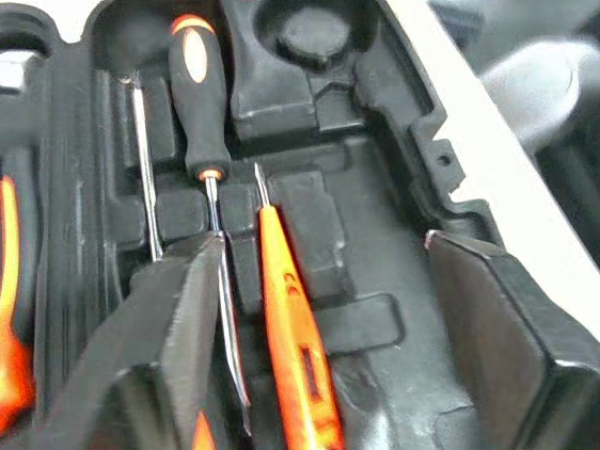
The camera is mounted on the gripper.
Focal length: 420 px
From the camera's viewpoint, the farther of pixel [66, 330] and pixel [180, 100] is pixel [180, 100].
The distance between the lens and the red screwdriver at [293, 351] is 13.3 centimetres.
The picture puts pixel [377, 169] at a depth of 18.2 centimetres.
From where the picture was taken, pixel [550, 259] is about 17.2 centimetres away.
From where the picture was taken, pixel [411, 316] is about 15.7 centimetres away.
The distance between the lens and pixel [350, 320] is 15.6 centimetres.
